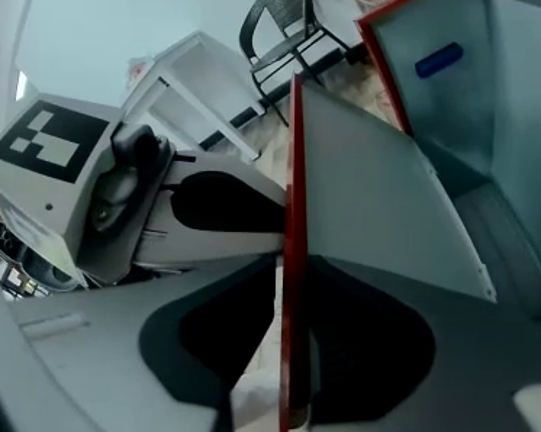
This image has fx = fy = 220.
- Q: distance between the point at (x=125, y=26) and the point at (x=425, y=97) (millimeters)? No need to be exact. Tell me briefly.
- roughly 1847 millimeters
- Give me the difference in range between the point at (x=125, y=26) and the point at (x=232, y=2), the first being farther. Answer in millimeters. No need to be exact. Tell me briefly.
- Around 157 millimeters, I think.
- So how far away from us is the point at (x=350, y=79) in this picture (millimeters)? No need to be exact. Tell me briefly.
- I'd estimate 989 millimeters.
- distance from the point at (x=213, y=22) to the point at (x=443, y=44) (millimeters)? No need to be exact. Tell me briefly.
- 1369 millimeters or so.
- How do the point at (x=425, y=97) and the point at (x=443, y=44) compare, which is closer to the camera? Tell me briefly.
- The nearer one is the point at (x=443, y=44).
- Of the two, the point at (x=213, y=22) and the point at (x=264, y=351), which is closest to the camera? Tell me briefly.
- The point at (x=264, y=351) is closer.
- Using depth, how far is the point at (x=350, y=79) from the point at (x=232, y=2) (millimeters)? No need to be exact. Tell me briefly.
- Close to 836 millimeters.
